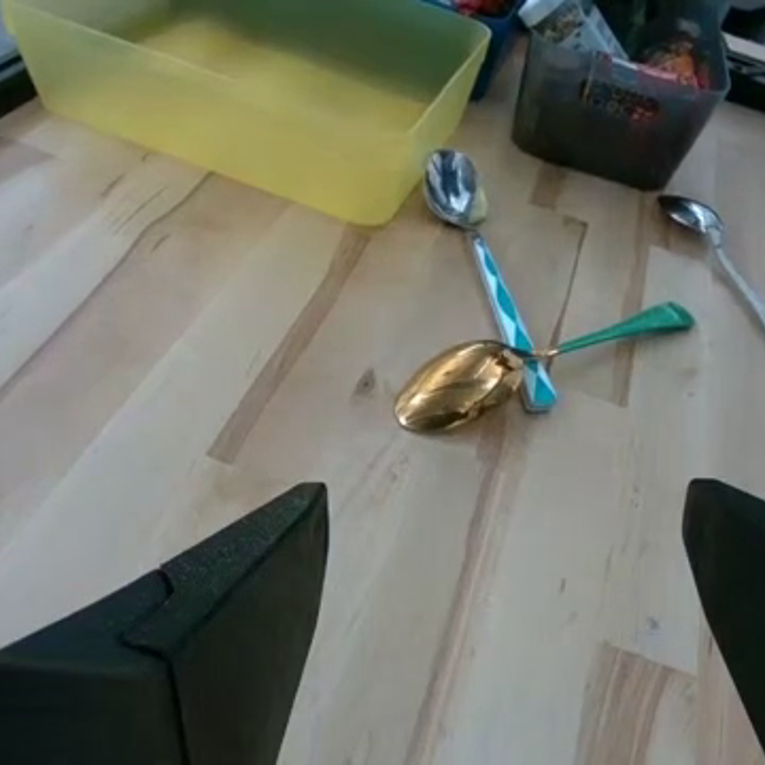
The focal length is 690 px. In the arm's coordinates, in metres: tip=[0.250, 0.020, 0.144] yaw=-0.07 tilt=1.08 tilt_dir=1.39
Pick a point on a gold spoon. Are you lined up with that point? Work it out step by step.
Gold spoon: pixel (468, 379)
Spot straight below the gripper: (388, 759)
Offset right in the image ≈ 0.027 m
Offset up in the image ≈ 0.159 m
Image right, in the arm's axes = (cos(yaw), sin(yaw)) = (cos(-0.07), sin(-0.07)) = (0.998, -0.070)
Image up, in the arm's axes = (-sin(yaw), cos(yaw)) = (0.070, 0.998)
Move = offset right × image right + offset up × image up = 0.027 × (0.998, -0.070) + 0.159 × (0.070, 0.998) = (0.038, 0.157) m
Target = tip + move = (0.250, 0.020) + (0.038, 0.157) = (0.288, 0.177) m
Distance to move = √(0.038² + 0.157²) = 0.162 m
Lined up (within 0.02 m)? 0.162 ≥ 0.02, so no
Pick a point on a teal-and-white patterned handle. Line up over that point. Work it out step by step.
Teal-and-white patterned handle: pixel (538, 389)
Spot straight below the gripper: (388, 759)
Offset right in the image ≈ 0.064 m
Offset up in the image ≈ 0.165 m
Image right, in the arm's axes = (cos(yaw), sin(yaw)) = (cos(-0.07), sin(-0.07)) = (0.998, -0.070)
Image up, in the arm's axes = (-sin(yaw), cos(yaw)) = (0.070, 0.998)
Move = offset right × image right + offset up × image up = 0.064 × (0.998, -0.070) + 0.165 × (0.070, 0.998) = (0.075, 0.160) m
Target = tip + move = (0.250, 0.020) + (0.075, 0.160) = (0.325, 0.180) m
Distance to move = √(0.075² + 0.160²) = 0.177 m
Lined up already (within 0.02 m)? 0.177 ≥ 0.02, so no
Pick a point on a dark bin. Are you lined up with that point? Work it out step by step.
Dark bin: pixel (608, 120)
Spot straight below the gripper: (388, 759)
Offset right in the image ≈ 0.125 m
Offset up in the image ≈ 0.390 m
Image right, in the arm's axes = (cos(yaw), sin(yaw)) = (cos(-0.07), sin(-0.07)) = (0.998, -0.070)
Image up, in the arm's axes = (-sin(yaw), cos(yaw)) = (0.070, 0.998)
Move = offset right × image right + offset up × image up = 0.125 × (0.998, -0.070) + 0.390 × (0.070, 0.998) = (0.152, 0.380) m
Target = tip + move = (0.250, 0.020) + (0.152, 0.380) = (0.402, 0.400) m
Distance to move = √(0.152² + 0.380²) = 0.409 m
Lined up (within 0.02 m)? 0.409 ≥ 0.02, so no
